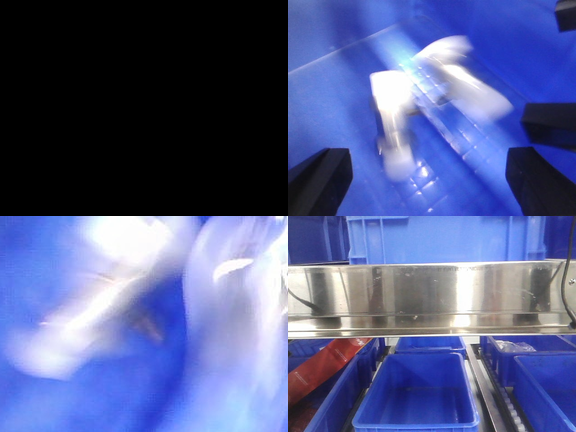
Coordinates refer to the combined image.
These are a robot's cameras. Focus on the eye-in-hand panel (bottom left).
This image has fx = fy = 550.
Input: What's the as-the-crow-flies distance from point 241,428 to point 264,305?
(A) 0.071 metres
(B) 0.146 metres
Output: (A) 0.071 metres
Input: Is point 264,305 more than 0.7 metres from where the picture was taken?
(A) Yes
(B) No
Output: (B) No
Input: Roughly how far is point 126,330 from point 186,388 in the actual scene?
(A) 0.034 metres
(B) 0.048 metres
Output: (B) 0.048 metres
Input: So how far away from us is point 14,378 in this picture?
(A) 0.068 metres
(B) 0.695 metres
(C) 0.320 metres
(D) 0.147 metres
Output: (C) 0.320 metres
